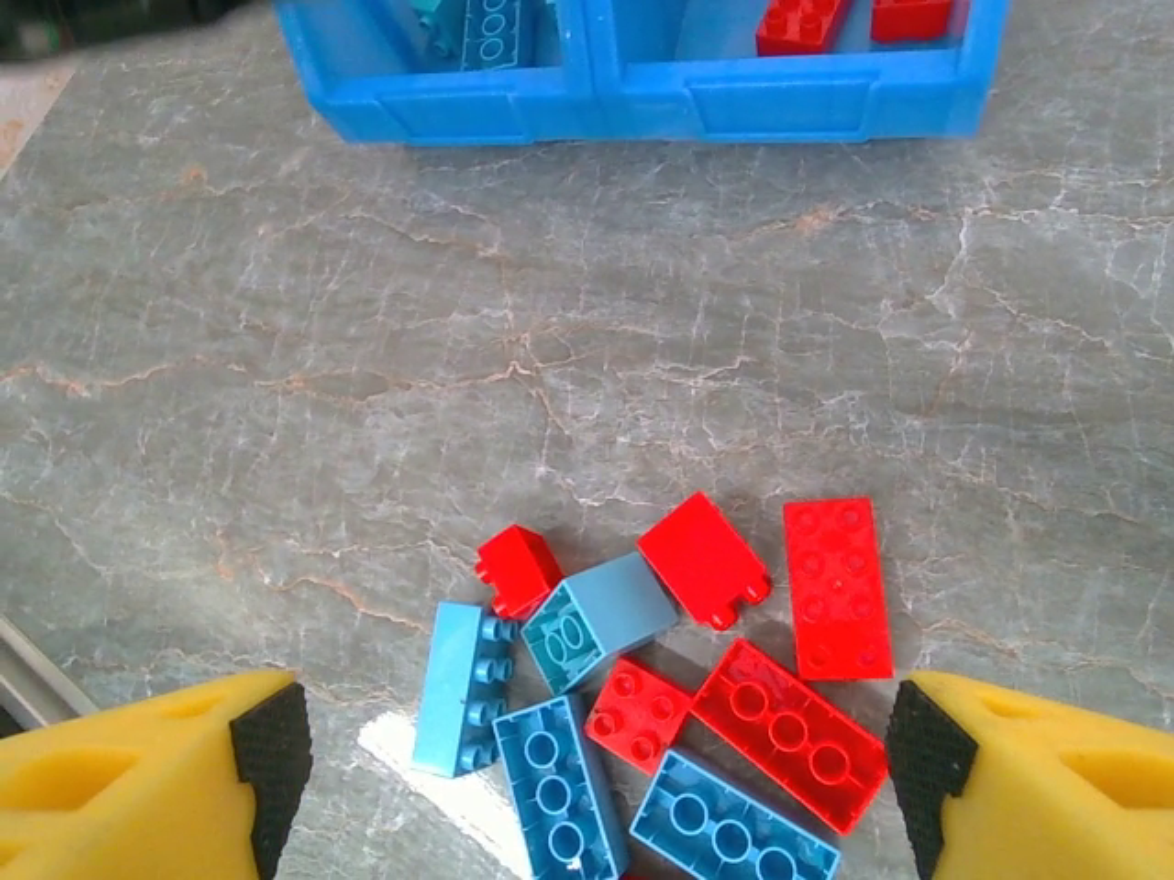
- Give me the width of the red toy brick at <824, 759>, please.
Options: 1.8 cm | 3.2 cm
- 3.2 cm
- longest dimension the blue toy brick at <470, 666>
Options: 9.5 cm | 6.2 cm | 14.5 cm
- 6.2 cm
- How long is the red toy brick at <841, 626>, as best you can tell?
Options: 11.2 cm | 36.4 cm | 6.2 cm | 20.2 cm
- 6.2 cm
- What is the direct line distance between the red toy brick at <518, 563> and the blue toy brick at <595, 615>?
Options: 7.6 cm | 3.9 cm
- 3.9 cm
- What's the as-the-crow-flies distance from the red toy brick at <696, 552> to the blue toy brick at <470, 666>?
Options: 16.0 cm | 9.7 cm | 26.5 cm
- 9.7 cm
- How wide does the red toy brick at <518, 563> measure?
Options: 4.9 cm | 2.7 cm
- 2.7 cm
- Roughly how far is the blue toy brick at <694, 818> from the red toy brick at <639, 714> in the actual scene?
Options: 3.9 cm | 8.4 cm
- 3.9 cm
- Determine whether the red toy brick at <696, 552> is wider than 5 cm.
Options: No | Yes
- No
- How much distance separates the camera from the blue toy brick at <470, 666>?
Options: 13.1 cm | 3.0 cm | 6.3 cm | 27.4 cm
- 27.4 cm
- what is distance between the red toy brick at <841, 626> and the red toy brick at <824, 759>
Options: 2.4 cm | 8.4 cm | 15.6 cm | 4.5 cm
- 4.5 cm
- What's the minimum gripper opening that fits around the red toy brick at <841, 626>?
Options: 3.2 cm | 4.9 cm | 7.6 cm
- 3.2 cm
